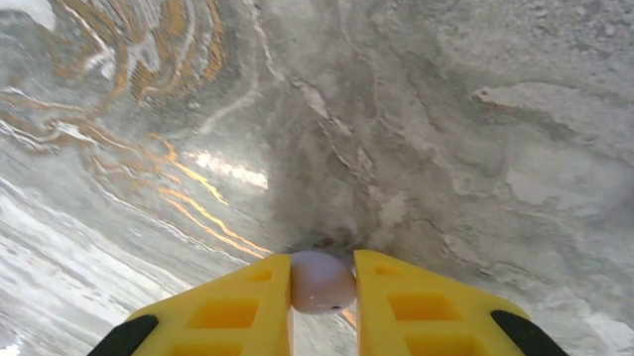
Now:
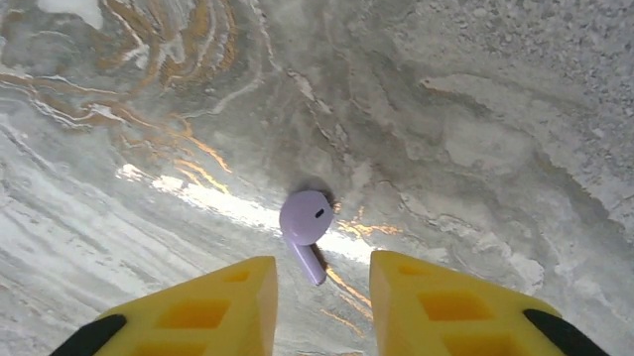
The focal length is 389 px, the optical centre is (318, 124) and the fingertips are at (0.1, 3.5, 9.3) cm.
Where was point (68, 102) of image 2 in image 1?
[29, 120]
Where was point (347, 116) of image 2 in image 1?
[373, 138]
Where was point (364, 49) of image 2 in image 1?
[396, 49]
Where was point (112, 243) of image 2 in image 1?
[99, 278]
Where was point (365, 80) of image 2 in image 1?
[397, 92]
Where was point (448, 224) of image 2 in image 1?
[507, 274]
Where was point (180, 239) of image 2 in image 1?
[173, 277]
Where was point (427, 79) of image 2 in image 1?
[484, 90]
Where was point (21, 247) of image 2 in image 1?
[2, 278]
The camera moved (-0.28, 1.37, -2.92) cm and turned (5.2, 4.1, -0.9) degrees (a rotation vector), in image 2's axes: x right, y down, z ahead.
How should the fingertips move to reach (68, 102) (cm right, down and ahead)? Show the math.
Same point in image 1: (29, 120)
Lens distortion: small
Corrected for the turn = (29, 120) rotated by (-5.2, -4.1, 0.9) degrees = (-18, 151)
Disparity in x = -18 - 68 = -86 px
Pixels from centre = -18 - 318 = -336 px
Depth = (focal length * move right - pixels from centre * move ahead) / disparity = (389 * (-0.28) - (-336) * (-2.92)) / (-86) = (-108.92 - 981.12) / (-86) = -1090.04 / (-86) = 12.7 cm
Right of the camera = (x - centre x) * depth / focal length = (68 - 318) * 12.7 / 389 = -8.2 cm
Down from the camera = (y - centre y) * depth / focal length = (102 - 124) * 12.7 / 389 = -0.7 cm
From the fingertips = (right, down, depth) - fingertips = (-8.2, -0.7, 12.7) - (0.1, 3.5, 9.3) = (-8.3, -4.2, 3.4) cm
Between the fingers? no
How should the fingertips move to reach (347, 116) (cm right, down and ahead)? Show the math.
Same point in image 1: (373, 138)
Lens distortion: small
Corrected for the turn = (373, 138) rotated by (-5.2, -4.1, 0.9) degrees = (345, 174)
Disparity in y = 174 - 116 = 58 px
Pixels from centre = 174 - 124 = 50 px
Depth = (focal length * move down - pixels from centre * move ahead) / disparity = (389 * 1.37 - 50 * (-2.92)) / 58 = (532.93 - (-146)) / 58 = 678.93 / 58 = 11.7 cm
Right of the camera = (x - centre x) * depth / focal length = (347 - 318) * 11.7 / 389 = 0.9 cm
Down from the camera = (y - centre y) * depth / focal length = (116 - 124) * 11.7 / 389 = -0.2 cm
From the fingertips = (right, down, depth) - fingertips = (0.9, -0.2, 11.7) - (0.1, 3.5, 9.3) = (0.8, -3.7, 2.4) cm
Between the fingers? no
